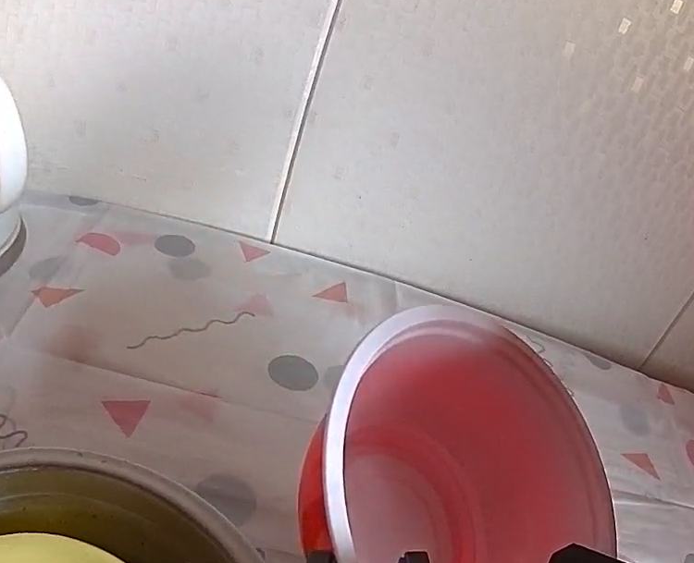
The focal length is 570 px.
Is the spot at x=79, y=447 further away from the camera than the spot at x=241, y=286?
nope
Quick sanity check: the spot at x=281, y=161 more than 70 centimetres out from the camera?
nope
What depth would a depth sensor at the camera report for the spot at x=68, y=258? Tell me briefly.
Roughly 37.2 centimetres.
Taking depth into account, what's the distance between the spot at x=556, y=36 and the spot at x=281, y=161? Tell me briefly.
About 22.4 centimetres, straight-line.
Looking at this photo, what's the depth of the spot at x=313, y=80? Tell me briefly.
Looks like 39.7 centimetres.
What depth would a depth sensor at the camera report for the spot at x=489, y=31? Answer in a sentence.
The depth is 37.1 centimetres.
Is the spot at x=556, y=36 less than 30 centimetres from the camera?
nope
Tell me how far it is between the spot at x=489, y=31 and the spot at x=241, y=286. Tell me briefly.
Straight line: 25.4 centimetres.
